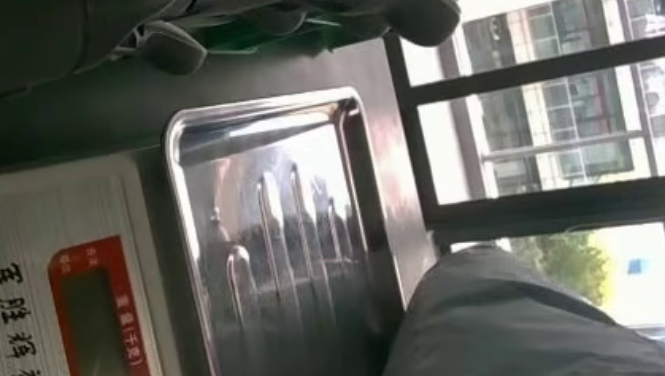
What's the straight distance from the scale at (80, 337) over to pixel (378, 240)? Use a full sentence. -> The direct distance between the scale at (80, 337) and pixel (378, 240) works out to 24.3 cm.
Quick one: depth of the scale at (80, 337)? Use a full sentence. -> The camera sees the scale at (80, 337) at a depth of 23.3 cm.
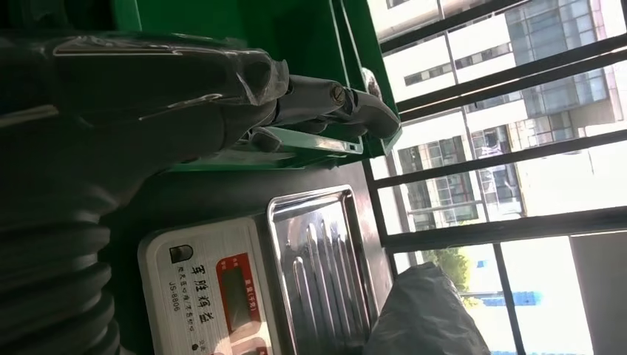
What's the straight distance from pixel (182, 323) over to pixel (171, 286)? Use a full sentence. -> The direct distance between pixel (182, 323) and pixel (171, 286) works out to 2.8 cm.
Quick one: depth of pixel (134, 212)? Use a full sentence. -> The camera sees pixel (134, 212) at a depth of 24.2 cm.
